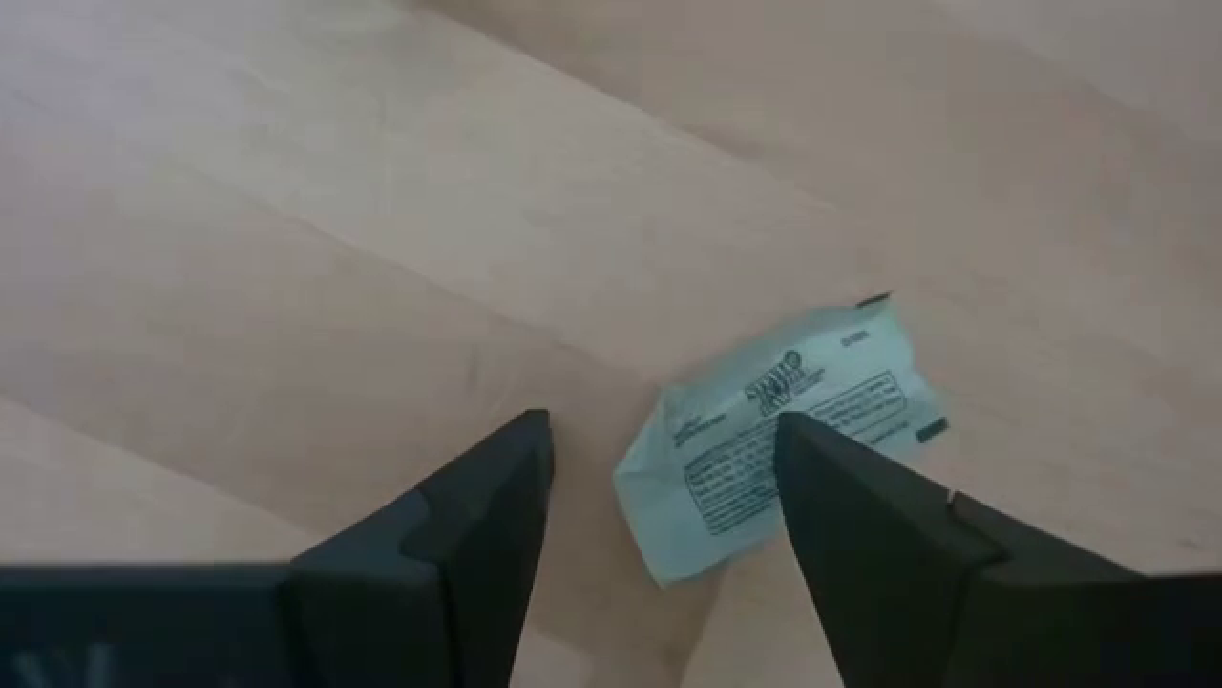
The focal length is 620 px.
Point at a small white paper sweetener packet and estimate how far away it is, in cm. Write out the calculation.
Location: (825, 369)
Opposite edges: (625, 511), (912, 360)
Size in the image = sqrt((912 - 625)**2 + (511 - 360)**2) = 324 px
Real size ~ 6.1 cm
Depth = focal length * real size / size in the image = 620 * 6.1 / 324 = 11.7 cm
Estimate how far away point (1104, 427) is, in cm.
11.9
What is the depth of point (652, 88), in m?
0.120
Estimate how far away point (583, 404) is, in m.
0.112
